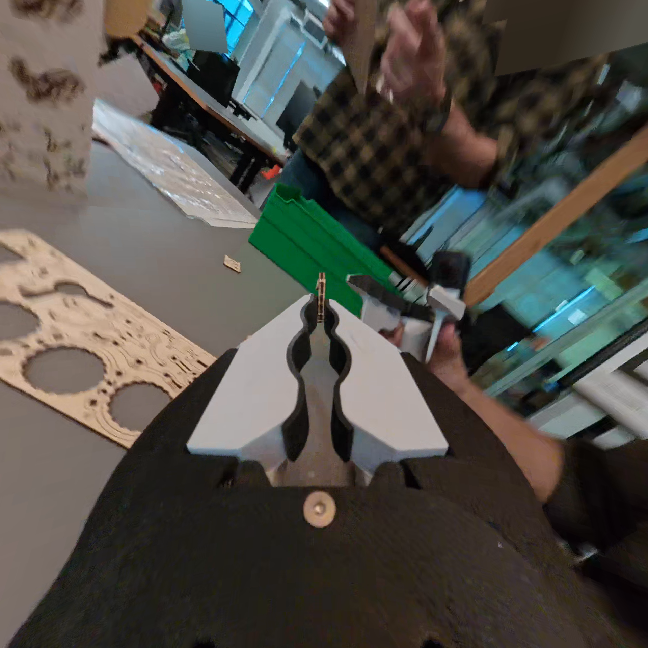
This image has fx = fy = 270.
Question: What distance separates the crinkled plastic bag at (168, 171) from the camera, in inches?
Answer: ~17.3 inches

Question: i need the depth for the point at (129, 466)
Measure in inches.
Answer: ~2.4 inches

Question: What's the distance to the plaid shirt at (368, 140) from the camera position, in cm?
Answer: ~65.4 centimetres

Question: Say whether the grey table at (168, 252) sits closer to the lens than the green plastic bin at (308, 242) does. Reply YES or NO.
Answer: YES

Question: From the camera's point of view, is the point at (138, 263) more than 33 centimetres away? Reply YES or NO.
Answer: NO

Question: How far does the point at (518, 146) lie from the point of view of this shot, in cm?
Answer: ~60.1 centimetres

